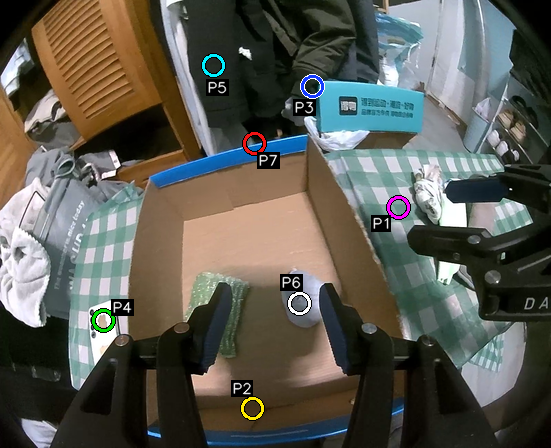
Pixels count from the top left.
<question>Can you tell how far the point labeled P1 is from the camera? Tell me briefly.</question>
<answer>Maybe 30.5 centimeters.</answer>
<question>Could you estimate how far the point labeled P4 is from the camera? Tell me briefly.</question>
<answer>Depth: 25.2 centimeters.</answer>
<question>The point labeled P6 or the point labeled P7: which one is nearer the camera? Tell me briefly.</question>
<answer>The point labeled P6, I think.</answer>
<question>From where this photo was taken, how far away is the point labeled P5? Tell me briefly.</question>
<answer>It's about 37.2 centimeters away.</answer>
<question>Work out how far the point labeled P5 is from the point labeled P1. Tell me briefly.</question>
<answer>It comes to 50.3 centimeters.</answer>
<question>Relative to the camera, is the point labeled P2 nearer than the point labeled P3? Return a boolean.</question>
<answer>True</answer>
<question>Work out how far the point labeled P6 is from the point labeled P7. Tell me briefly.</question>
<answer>Around 73.2 centimeters.</answer>
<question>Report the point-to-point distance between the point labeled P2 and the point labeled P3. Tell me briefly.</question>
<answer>Around 60.4 centimeters.</answer>
